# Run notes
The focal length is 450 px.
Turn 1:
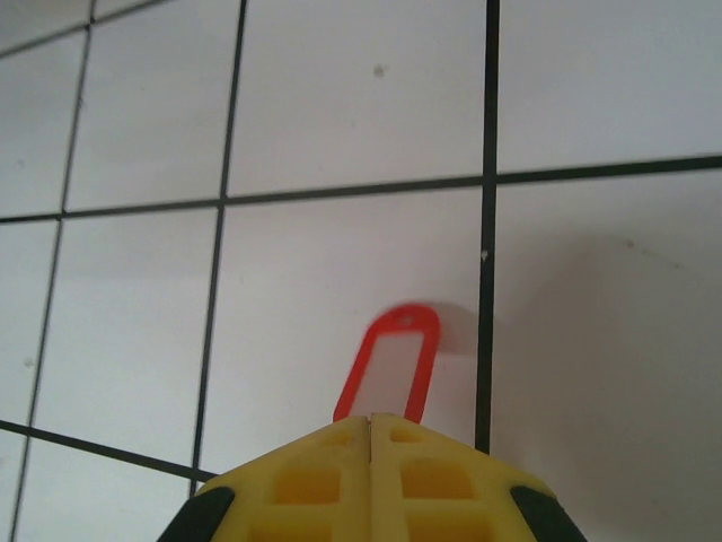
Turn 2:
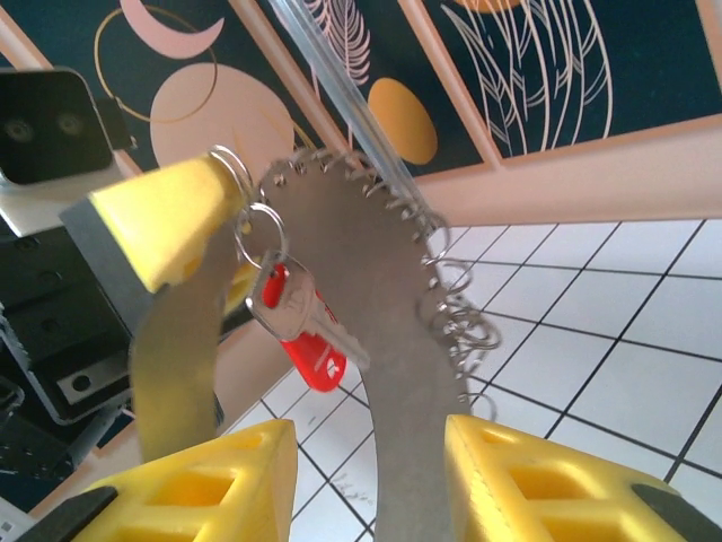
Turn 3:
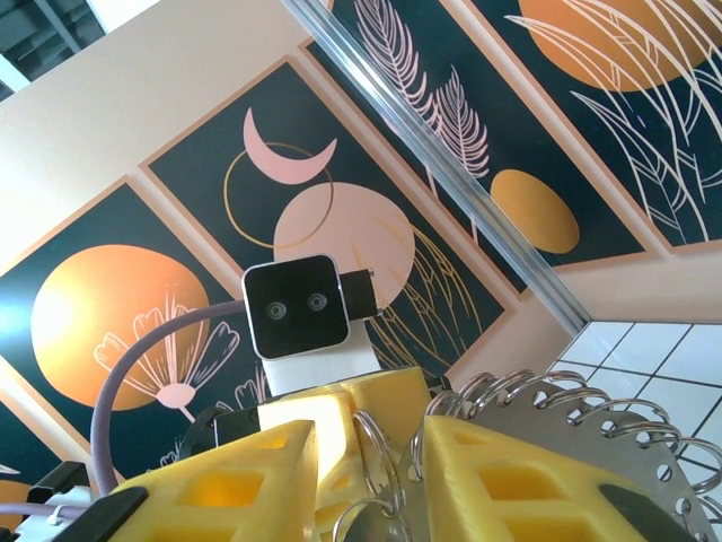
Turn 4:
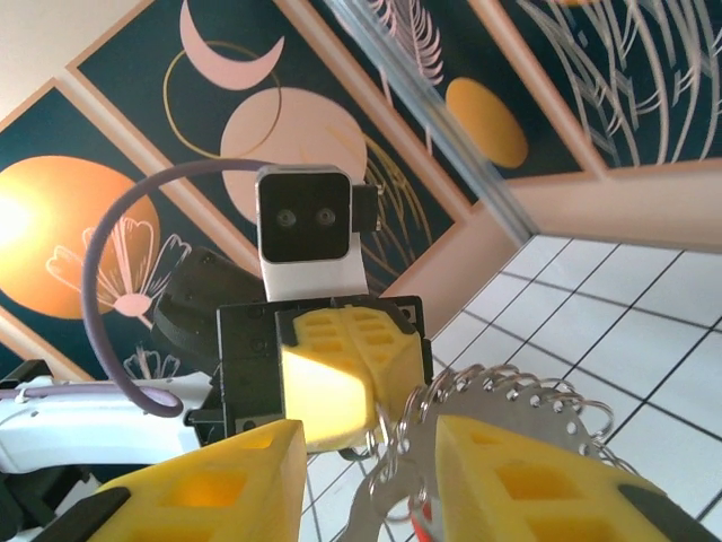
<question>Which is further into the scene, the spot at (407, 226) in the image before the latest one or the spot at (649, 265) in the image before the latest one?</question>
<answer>the spot at (407, 226) in the image before the latest one</answer>
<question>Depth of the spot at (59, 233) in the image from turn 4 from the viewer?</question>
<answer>approx. 703 mm</answer>
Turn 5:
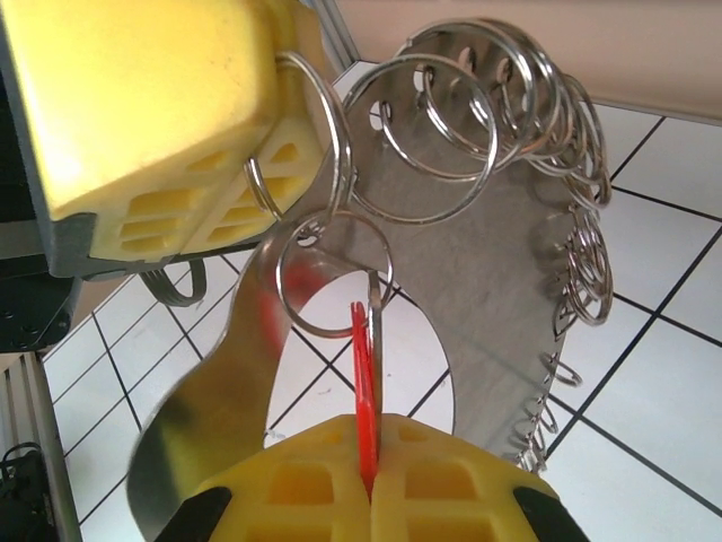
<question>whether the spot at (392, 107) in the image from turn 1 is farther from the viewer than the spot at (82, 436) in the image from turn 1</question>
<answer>no</answer>
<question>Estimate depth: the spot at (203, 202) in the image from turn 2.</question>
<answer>approx. 127 mm</answer>
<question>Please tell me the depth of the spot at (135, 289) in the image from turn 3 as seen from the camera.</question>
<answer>approx. 711 mm</answer>
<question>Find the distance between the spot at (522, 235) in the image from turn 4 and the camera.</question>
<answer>approx. 873 mm</answer>
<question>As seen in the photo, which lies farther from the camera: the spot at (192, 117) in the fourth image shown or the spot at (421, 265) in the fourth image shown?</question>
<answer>the spot at (421, 265) in the fourth image shown</answer>
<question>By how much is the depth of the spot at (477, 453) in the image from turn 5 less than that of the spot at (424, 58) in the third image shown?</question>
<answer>612 mm</answer>
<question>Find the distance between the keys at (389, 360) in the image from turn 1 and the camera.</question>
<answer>approx. 134 mm</answer>
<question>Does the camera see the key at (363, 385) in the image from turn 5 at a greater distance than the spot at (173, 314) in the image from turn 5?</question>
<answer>no</answer>
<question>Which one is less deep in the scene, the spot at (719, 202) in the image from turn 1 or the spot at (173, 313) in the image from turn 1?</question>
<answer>the spot at (719, 202) in the image from turn 1</answer>
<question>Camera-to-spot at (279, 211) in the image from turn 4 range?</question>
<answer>approx. 202 mm</answer>
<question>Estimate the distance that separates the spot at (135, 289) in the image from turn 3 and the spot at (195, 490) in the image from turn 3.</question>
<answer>approx. 725 mm</answer>
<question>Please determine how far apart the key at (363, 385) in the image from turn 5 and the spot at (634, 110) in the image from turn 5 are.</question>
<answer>approx. 520 mm</answer>
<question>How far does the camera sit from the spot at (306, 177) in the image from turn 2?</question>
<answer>approx. 138 mm</answer>
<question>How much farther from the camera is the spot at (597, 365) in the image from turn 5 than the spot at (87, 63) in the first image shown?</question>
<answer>115 mm</answer>
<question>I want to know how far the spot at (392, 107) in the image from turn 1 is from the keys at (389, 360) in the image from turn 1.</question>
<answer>approx. 81 mm</answer>
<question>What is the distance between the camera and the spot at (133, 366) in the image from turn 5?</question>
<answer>approx. 566 mm</answer>
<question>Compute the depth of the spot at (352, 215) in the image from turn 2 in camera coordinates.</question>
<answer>approx. 140 mm</answer>
